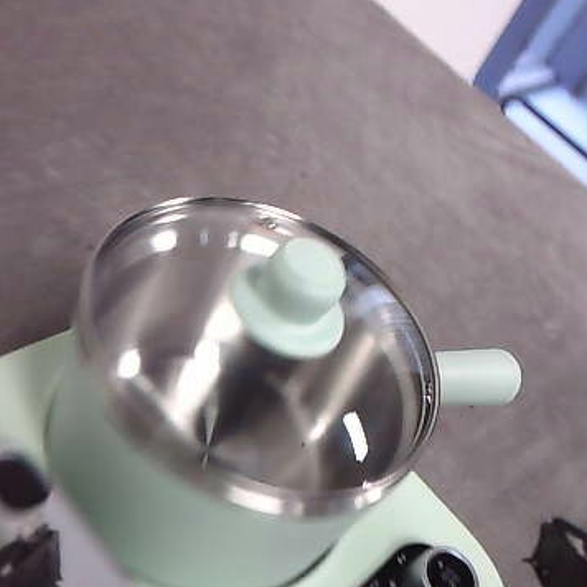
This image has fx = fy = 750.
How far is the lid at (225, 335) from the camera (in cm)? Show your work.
True size ≈ 15.3 cm
Opposite edges: (94, 255), (415, 451)
Size in pixels = √((415 - 94)² + (451 - 255)²) = 376 px
Depth = focal length · true size / size in pixels = 750 · 15.3 / 376 = 30.5 cm
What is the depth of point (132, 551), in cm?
30.8
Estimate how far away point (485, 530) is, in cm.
49.4
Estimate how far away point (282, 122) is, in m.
0.697
